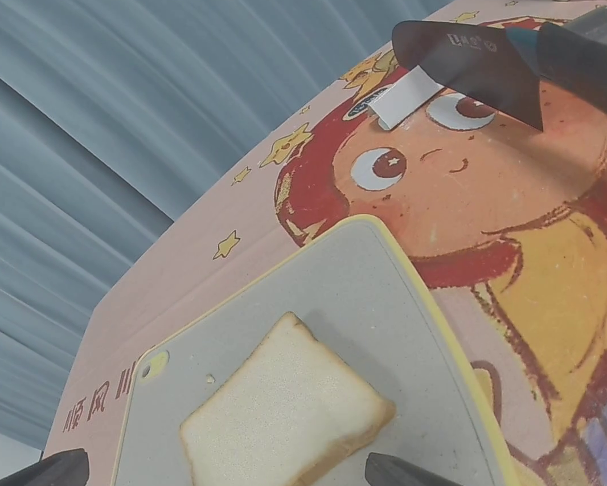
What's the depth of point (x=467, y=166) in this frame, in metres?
0.178
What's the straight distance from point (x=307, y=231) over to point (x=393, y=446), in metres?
0.163
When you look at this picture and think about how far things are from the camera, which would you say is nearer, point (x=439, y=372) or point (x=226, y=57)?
point (x=439, y=372)
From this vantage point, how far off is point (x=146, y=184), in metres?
0.890
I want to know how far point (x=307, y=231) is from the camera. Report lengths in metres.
0.232
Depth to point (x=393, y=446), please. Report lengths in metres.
0.095
